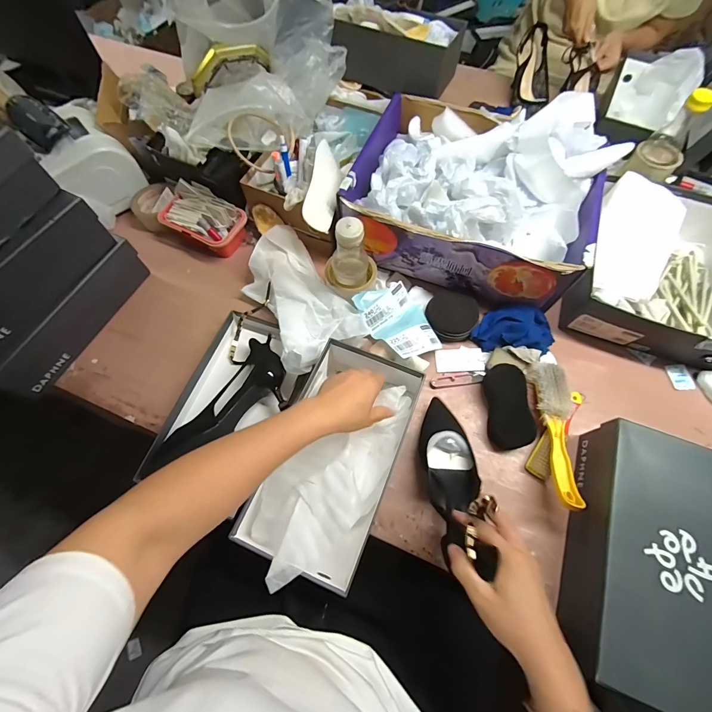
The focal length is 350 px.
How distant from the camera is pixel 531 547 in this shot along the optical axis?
48.9cm

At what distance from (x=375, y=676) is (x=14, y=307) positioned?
2.142 feet

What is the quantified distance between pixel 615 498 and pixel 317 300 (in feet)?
1.621

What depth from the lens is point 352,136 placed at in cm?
76.2

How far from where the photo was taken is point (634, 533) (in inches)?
16.29

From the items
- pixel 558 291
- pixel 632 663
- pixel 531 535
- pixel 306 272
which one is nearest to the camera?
pixel 632 663

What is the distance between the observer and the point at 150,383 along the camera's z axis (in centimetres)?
59.7

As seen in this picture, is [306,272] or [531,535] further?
[306,272]

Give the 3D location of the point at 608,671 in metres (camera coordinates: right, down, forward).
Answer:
(0.259, 0.324, 0.357)

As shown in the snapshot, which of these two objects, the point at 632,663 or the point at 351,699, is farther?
the point at 632,663

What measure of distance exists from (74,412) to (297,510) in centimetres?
148.4

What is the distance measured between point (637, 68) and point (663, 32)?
0.412ft

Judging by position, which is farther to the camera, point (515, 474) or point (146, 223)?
point (146, 223)

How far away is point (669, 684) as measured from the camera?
355 millimetres

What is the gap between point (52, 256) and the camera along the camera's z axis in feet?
1.708

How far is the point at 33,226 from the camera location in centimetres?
49.1

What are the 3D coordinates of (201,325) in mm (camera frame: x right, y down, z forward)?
(-290, -56, 651)

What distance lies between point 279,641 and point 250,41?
3.065ft

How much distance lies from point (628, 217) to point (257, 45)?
76.1cm

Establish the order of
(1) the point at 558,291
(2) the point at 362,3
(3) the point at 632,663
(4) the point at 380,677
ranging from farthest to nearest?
(2) the point at 362,3 → (1) the point at 558,291 → (3) the point at 632,663 → (4) the point at 380,677

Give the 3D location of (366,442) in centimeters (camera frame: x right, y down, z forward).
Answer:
(1.5, 12.8, 51.4)

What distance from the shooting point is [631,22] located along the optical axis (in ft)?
2.765

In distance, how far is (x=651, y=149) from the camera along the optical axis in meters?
0.708
